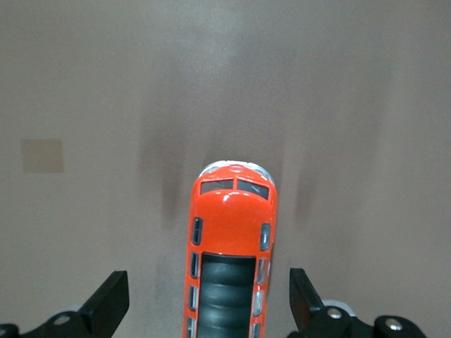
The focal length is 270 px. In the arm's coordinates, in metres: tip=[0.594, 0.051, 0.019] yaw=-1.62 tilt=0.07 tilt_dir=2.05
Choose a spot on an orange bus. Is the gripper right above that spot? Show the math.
Orange bus: pixel (234, 195)
Going straight down, the gripper lands at: (210, 275)
Offset right in the image ≈ 0.015 m
Offset up in the image ≈ 0.054 m
Image right, in the arm's axes = (cos(yaw), sin(yaw)) = (cos(-1.62), sin(-1.62)) = (-0.049, -0.999)
Image up, in the arm's axes = (-sin(yaw), cos(yaw)) = (0.999, -0.049)
Move = offset right * image right + offset up * image up = 0.015 * (-0.049, -0.999) + 0.054 * (0.999, -0.049) = (0.053, -0.018) m
Goal = tip + move = (0.594, 0.051) + (0.053, -0.018) = (0.647, 0.033) m
Length of the move = sqrt(0.053^2 + (-0.018)^2) = 0.056 m
Lined up (within 0.02 m)? 0.056 >= 0.02, so no
